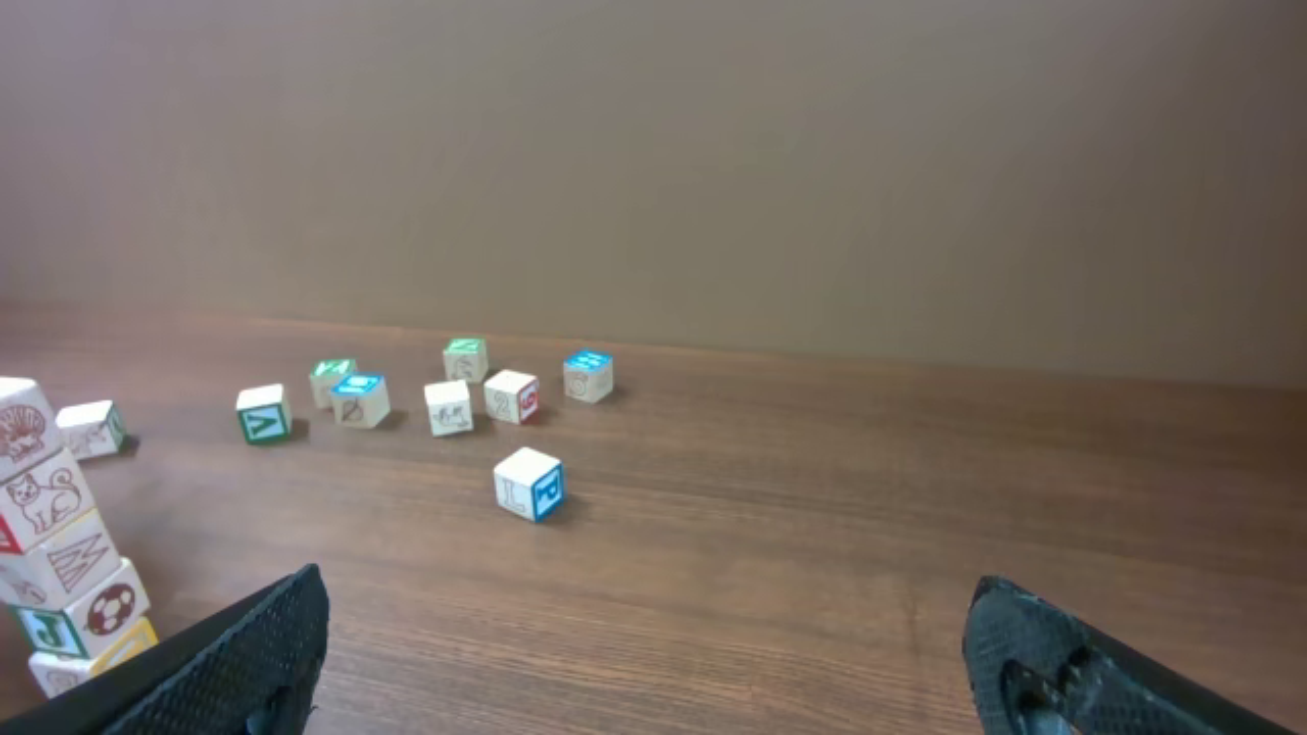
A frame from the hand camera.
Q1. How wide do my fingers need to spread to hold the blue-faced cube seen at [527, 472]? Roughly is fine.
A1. 5 cm.

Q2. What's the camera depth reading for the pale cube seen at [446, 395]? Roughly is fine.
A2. 49 cm.

